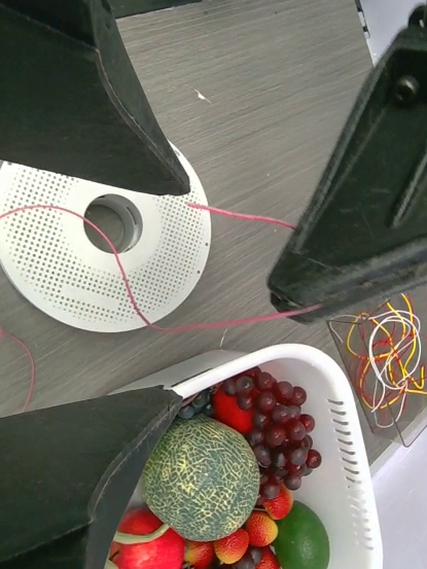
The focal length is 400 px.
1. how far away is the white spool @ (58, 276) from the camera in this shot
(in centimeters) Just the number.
34.9
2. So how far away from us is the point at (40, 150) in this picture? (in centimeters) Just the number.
11.0
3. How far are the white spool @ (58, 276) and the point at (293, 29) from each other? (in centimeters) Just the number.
46.4
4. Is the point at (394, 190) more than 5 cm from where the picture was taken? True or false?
true
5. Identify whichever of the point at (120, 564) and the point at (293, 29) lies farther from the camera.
point at (293, 29)
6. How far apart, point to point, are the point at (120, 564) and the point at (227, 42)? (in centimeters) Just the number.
59.1
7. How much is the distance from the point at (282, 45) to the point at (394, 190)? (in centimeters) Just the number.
52.3
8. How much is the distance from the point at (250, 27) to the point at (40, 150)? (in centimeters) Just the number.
51.0
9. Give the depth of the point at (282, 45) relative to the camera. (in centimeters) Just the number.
54.2
